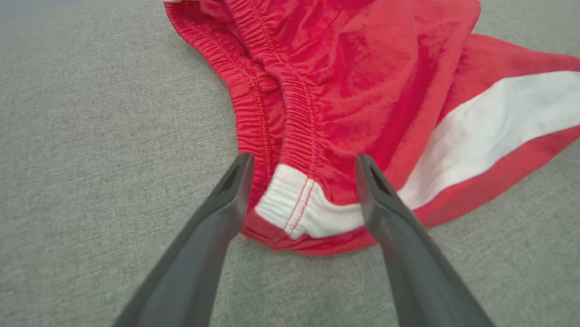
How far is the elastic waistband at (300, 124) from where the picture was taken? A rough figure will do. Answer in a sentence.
The camera is 12 centimetres from the elastic waistband at (300, 124).
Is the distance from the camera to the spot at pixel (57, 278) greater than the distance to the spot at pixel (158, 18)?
no
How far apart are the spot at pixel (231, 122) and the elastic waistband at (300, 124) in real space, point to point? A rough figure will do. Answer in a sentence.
That's roughly 5 centimetres.
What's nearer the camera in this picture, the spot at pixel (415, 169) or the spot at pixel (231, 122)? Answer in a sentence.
I'd say the spot at pixel (415, 169).
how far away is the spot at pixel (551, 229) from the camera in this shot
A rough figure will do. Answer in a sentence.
It's about 13 centimetres away.
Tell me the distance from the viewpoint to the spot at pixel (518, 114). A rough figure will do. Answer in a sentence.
It's about 13 centimetres away.
